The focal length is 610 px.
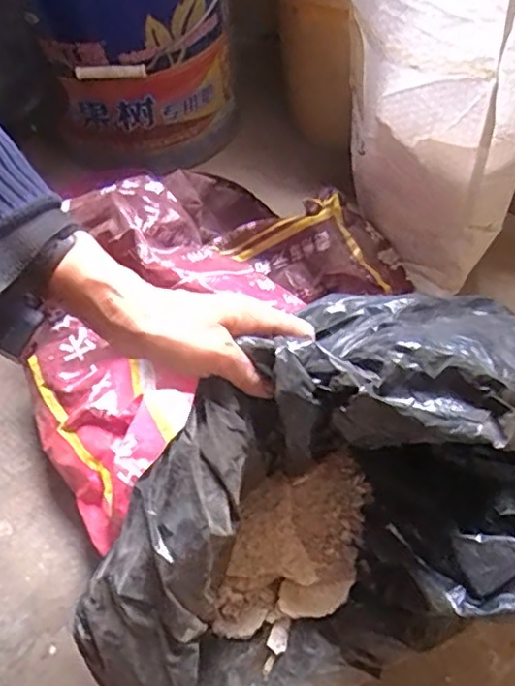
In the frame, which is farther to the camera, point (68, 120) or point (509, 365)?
point (68, 120)

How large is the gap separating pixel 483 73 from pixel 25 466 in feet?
1.854

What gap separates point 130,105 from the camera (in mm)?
796

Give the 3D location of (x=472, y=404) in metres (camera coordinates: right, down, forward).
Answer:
(0.145, 0.041, 0.399)

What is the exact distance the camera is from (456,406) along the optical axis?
399 millimetres

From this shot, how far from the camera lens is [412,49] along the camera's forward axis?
49.0cm

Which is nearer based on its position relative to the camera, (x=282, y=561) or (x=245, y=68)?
(x=282, y=561)

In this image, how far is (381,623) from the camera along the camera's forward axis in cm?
46.3

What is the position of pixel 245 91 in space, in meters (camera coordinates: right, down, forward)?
(-0.016, -0.402, 0.962)

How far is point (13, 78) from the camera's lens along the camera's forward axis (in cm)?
65.1

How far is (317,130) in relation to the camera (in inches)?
34.22

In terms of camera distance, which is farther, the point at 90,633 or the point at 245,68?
the point at 245,68

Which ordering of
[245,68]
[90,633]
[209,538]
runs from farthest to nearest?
[245,68], [90,633], [209,538]

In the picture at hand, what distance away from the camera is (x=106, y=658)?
0.412m

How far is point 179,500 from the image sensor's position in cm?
38.0

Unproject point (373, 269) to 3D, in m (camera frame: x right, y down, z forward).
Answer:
(0.130, -0.082, 0.665)

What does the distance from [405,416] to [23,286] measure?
9.76 inches

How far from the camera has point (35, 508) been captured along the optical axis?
619 mm

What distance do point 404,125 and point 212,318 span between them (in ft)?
1.003

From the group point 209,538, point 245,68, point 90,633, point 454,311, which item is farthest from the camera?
point 245,68

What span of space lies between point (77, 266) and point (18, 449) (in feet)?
1.114

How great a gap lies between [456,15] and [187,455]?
38.5 cm

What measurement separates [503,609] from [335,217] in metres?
0.422
